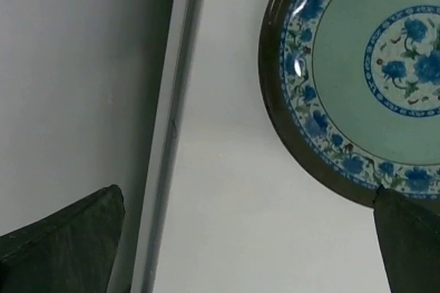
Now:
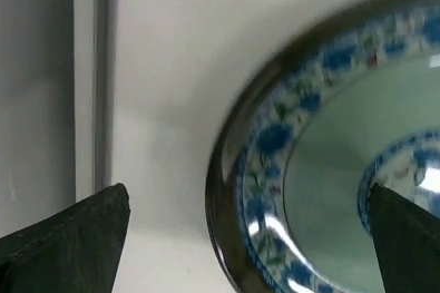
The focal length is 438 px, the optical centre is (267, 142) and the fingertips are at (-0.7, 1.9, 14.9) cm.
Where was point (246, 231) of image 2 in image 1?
[283, 78]
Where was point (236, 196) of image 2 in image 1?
[280, 49]
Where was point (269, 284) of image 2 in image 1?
[295, 125]
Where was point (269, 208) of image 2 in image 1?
[301, 63]
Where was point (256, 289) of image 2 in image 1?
[286, 125]
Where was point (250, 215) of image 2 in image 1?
[287, 66]
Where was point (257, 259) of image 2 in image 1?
[289, 103]
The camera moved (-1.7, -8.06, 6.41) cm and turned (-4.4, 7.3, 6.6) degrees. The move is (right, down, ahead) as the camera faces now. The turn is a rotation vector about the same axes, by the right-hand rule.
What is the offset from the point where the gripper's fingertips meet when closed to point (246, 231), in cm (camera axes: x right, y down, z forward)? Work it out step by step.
Same point in image 1: (283, 78)
Lens distortion: small
Corrected for the turn = (283, 78) rotated by (4.4, -7.3, -6.6) degrees = (217, 45)
Disparity in y = 45 - 231 = -186 px
Pixels from centre = 45 - 142 = -97 px
Depth = (focal length × move down - pixels from centre × move ahead) / disparity = (438 × (-8.06) - (-97) × 6.41) / (-186) = (-3530.28 - (-621.77)) / (-186) = -2908.51 / (-186) = 15.6 cm
Right of the camera = (x - centre x) × depth / focal length = (246 - 267) × 15.6 / 438 = -0.7 cm
Down from the camera = (y - centre y) × depth / focal length = (231 - 142) × 15.6 / 438 = 3.2 cm
From the fingertips = (right, down, depth) - fingertips = (-0.7, 3.2, 15.6) - (-0.7, 1.9, 14.9) = (0.0, 1.3, 0.7) cm
Would the fingertips close on that exact spot? maybe
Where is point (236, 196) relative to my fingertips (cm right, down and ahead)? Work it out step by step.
Same point in image 1: (280, 49)
Lens distortion: small
Corrected for the turn = (280, 49) rotated by (4.4, -7.3, -6.6) degrees = (211, 15)
Disparity in y = 15 - 196 = -181 px
Pixels from centre = 15 - 142 = -127 px
Depth = (focal length × move down - pixels from centre × move ahead) / disparity = (438 × (-8.06) - (-127) × 6.41) / (-181) = (-3530.28 - (-814.07)) / (-181) = -2716.21 / (-181) = 15.0 cm
Right of the camera = (x - centre x) × depth / focal length = (236 - 267) × 15.0 / 438 = -1.1 cm
Down from the camera = (y - centre y) × depth / focal length = (196 - 142) × 15.0 / 438 = 1.8 cm
From the fingertips = (right, down, depth) - fingertips = (-1.1, 1.8, 15.0) - (-0.7, 1.9, 14.9) = (-0.4, -0.1, 0.1) cm
Would the fingertips close on that exact spot? yes
